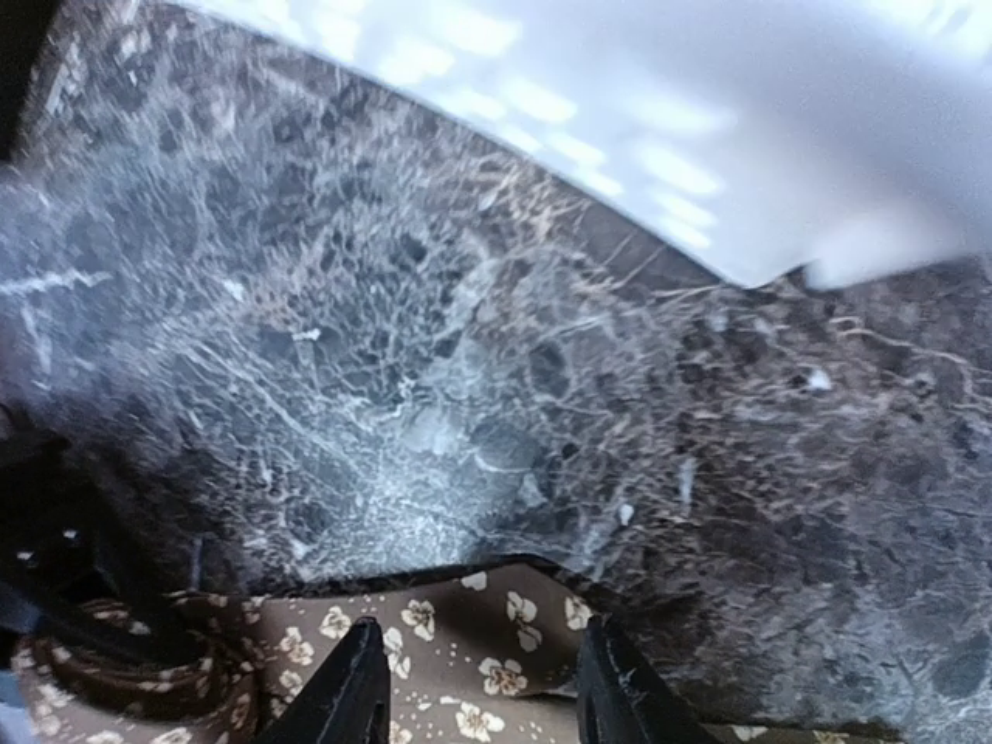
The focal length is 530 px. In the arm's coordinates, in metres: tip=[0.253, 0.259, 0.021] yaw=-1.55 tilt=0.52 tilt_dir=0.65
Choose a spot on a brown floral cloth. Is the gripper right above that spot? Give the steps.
Brown floral cloth: pixel (484, 642)
Going straight down, the gripper lands at: (503, 612)
Offset right in the image ≈ -0.004 m
Offset up in the image ≈ -0.009 m
Image right, in the arm's axes = (cos(yaw), sin(yaw)) = (cos(-1.55), sin(-1.55)) = (0.021, -1.000)
Image up, in the arm's axes = (-sin(yaw), cos(yaw)) = (1.000, 0.021)
Move = offset right * image right + offset up * image up = -0.004 * (0.021, -1.000) + (-0.009) * (1.000, 0.021) = (-0.009, 0.004) m
Goal = tip + move = (0.253, 0.259) + (-0.009, 0.004) = (0.244, 0.263) m
Distance to move = sqrt((-0.009)^2 + 0.004^2) = 0.010 m
Lined up (within 0.02 m)? 0.010 < 0.02, so yes
